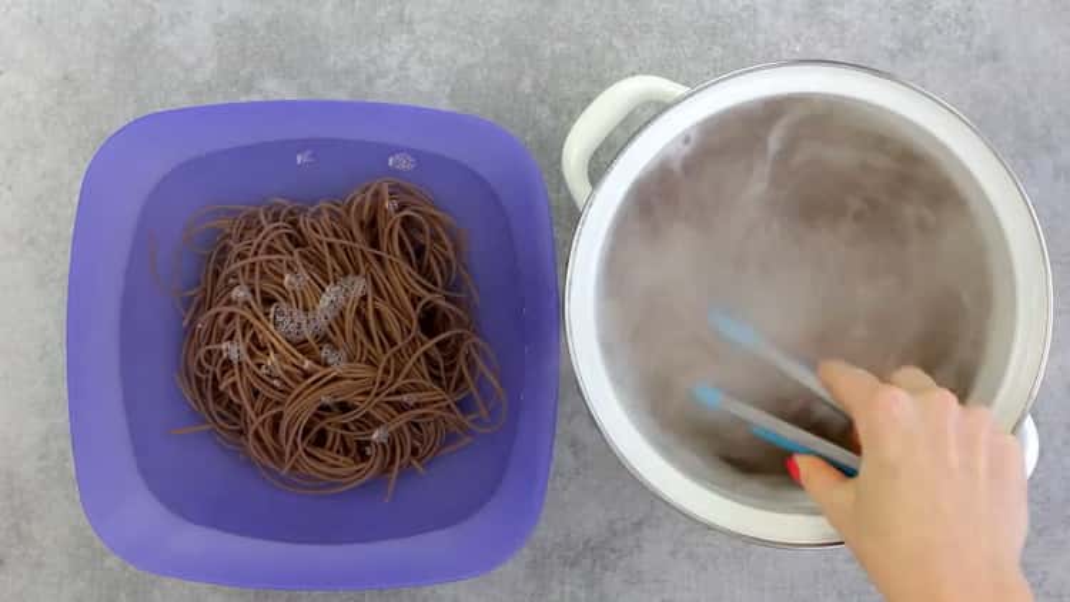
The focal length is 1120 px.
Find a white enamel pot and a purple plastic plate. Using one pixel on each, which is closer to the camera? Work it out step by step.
White enamel pot: at (768, 83), depth ≈ 53.7 cm
Purple plastic plate: at (144, 337), depth ≈ 73.9 cm
Depths: 53.7 < 73.9
Answer: white enamel pot
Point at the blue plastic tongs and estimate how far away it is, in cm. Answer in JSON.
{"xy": [766, 420], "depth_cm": 56.2}
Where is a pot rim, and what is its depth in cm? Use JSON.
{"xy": [692, 94], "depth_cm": 53.5}
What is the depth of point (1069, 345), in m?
0.778
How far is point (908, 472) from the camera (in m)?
0.478
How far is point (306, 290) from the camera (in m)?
0.734
